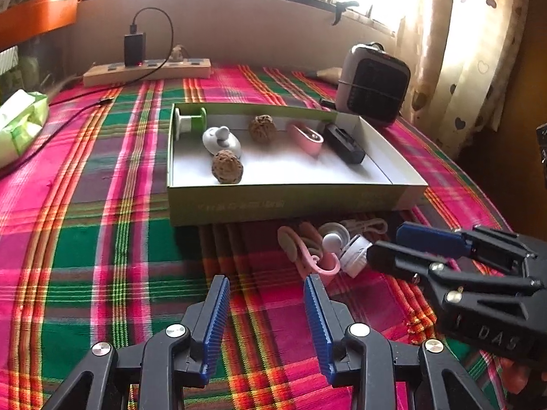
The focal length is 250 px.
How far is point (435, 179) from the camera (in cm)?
31.8
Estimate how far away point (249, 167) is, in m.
0.234
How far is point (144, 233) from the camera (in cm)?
16.4
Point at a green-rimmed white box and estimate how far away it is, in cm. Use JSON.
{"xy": [264, 187], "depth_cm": 16.3}
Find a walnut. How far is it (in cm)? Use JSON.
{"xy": [227, 168], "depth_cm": 18.9}
